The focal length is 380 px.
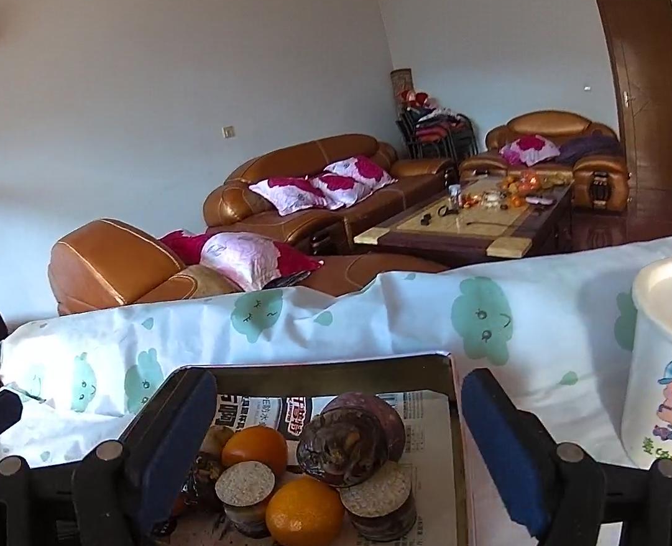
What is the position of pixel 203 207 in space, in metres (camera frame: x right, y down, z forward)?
(-0.978, -0.483, 2.677)

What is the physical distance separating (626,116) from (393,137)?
273.7 centimetres

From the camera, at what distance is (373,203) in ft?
8.635

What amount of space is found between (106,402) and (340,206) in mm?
2347

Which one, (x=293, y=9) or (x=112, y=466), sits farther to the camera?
(x=293, y=9)

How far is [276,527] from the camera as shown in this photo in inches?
5.89

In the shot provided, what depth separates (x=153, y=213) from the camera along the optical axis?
2392 millimetres

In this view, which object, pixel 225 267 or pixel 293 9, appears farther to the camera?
pixel 293 9

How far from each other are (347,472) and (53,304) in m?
2.494

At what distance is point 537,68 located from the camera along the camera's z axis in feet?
10.631

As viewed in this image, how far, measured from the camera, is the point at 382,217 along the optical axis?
2616 millimetres

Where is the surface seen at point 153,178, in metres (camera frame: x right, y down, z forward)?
(-1.257, -0.646, 2.359)

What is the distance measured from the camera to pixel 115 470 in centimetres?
6.5

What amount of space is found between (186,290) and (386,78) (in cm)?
400.7

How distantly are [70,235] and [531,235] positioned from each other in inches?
71.10

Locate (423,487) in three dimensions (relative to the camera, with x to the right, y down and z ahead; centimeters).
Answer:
(4.8, 11.8, 18.2)

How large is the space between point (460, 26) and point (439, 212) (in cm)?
316.0

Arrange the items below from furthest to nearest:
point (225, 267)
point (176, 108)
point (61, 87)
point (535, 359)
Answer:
point (176, 108) > point (61, 87) > point (225, 267) > point (535, 359)

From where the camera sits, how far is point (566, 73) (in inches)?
121.01

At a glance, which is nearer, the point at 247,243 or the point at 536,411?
the point at 536,411

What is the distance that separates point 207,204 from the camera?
104.33 inches

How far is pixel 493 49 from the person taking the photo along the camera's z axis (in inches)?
134.76

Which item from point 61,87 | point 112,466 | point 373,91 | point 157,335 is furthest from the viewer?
point 373,91
